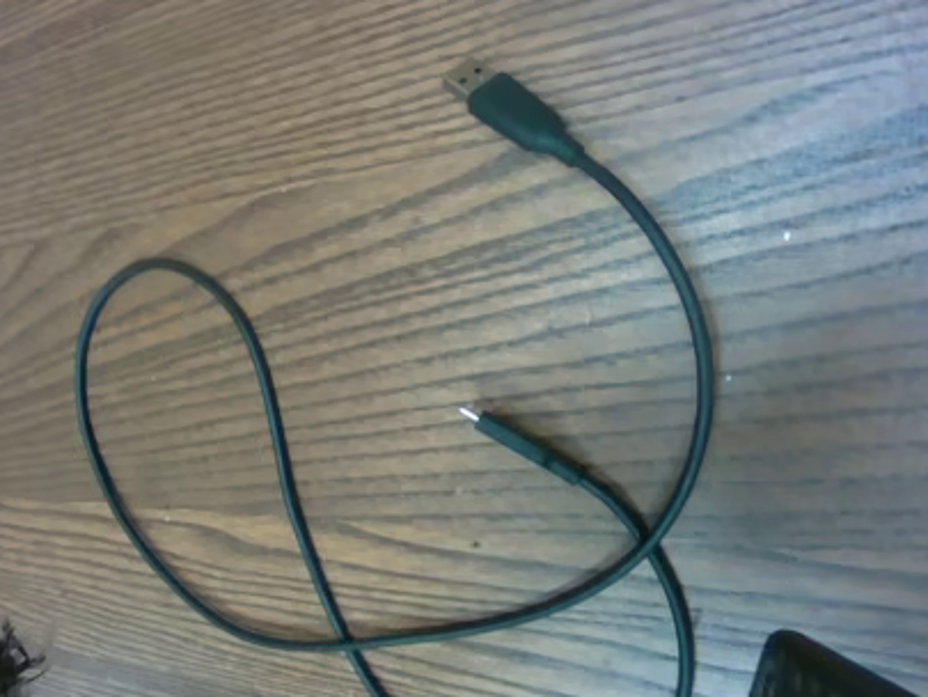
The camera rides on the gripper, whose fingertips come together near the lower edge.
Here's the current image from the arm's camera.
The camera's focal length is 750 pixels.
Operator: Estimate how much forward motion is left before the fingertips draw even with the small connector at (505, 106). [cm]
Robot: Around 16.5 cm.
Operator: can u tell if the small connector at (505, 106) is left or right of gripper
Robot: Right.
